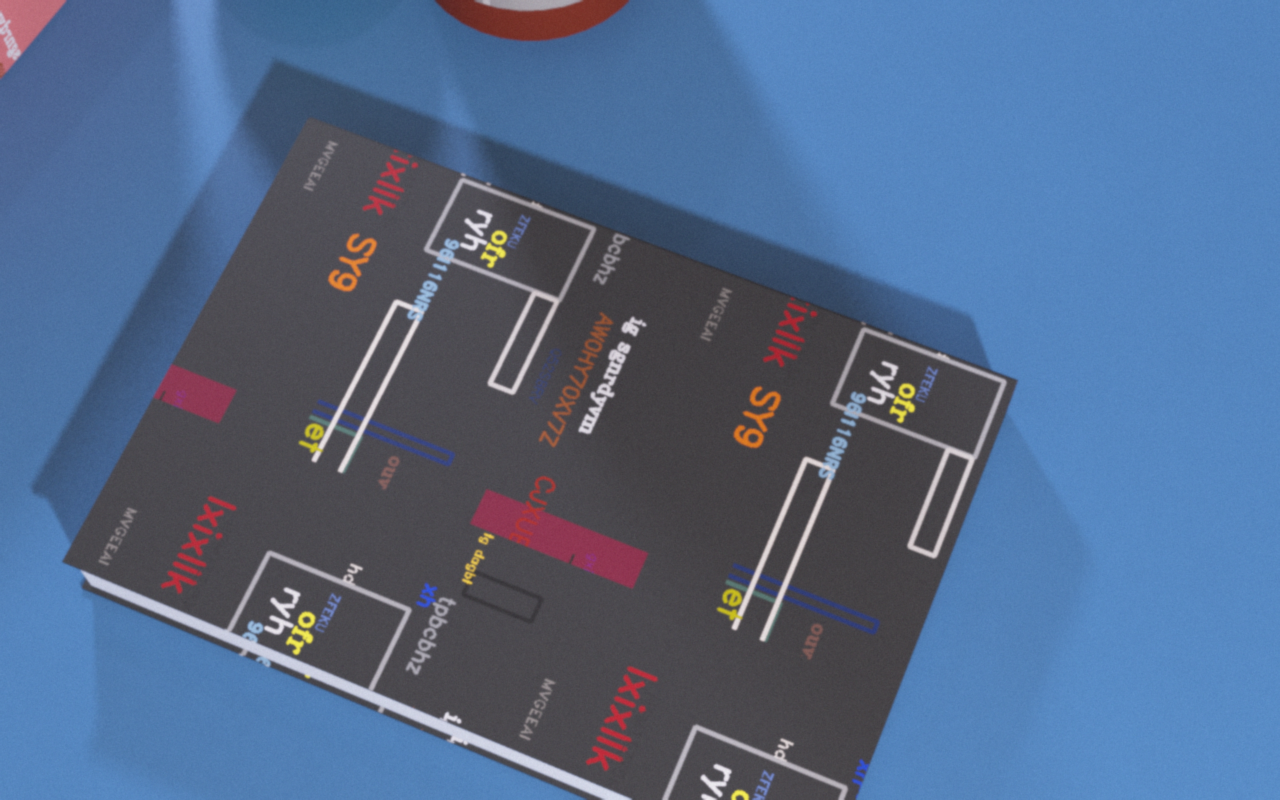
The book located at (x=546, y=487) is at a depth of 532 mm.
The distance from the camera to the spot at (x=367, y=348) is 547 mm.
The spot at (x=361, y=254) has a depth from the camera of 557 mm.
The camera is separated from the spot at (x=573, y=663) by 514 mm.
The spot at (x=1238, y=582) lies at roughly 542 mm from the camera.
